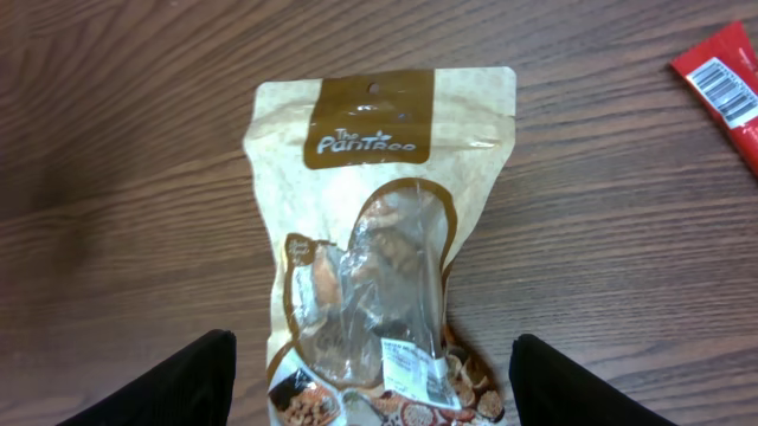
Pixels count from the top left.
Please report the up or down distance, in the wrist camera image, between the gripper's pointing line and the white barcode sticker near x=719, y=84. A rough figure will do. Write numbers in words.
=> up five centimetres
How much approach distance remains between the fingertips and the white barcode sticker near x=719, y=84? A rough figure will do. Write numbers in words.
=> twelve centimetres
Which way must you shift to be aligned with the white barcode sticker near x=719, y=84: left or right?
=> right
